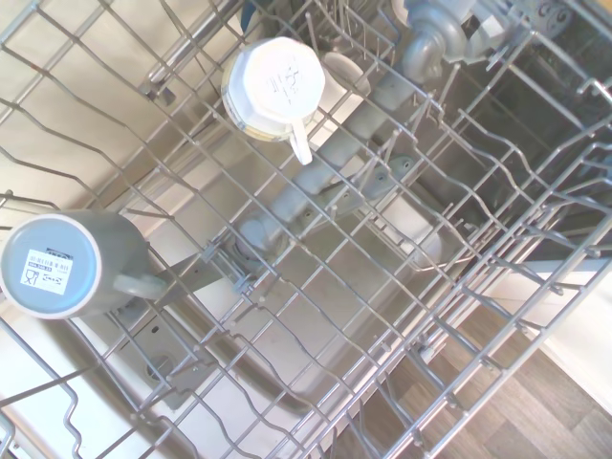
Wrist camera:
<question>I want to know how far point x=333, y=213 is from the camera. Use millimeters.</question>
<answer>495 mm</answer>
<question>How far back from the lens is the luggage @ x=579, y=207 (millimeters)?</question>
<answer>not in frame</answer>
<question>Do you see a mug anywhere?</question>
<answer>yes</answer>
